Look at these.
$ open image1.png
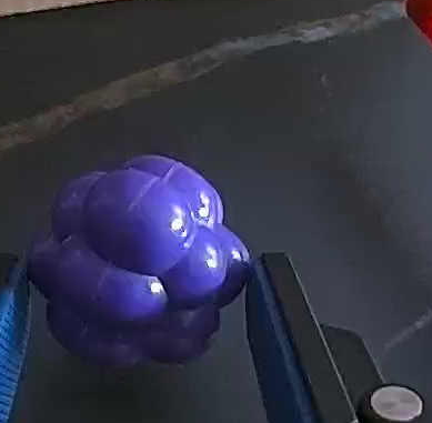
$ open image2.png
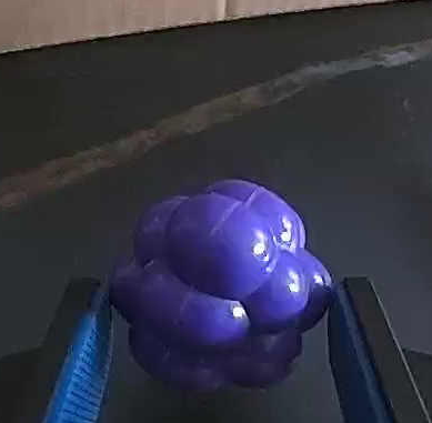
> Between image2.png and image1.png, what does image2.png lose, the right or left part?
right
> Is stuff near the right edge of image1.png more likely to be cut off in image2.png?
yes
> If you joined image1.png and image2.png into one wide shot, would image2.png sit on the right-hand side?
no
